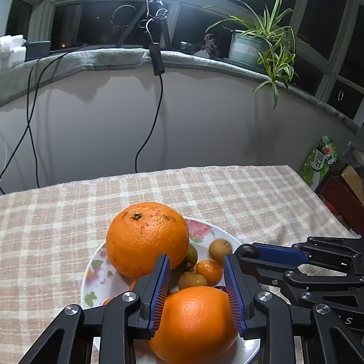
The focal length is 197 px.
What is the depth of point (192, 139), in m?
0.484
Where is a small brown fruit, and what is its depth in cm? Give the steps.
Pixel: (220, 248)
Endpoints: (213, 259), (227, 240)
Span in pixels = sqrt((227 - 213)^2 + (259 - 240)^2) = 24 px
Actual span: about 2.5 cm
Distance from the camera = focal length * actual span / span in pixels = 197 * 2.5 / 24 = 20.5 cm
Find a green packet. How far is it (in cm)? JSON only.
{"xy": [320, 156], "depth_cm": 69.3}
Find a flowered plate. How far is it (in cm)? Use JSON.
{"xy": [242, 357], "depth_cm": 12.9}
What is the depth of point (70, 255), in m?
0.188
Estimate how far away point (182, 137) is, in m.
0.468
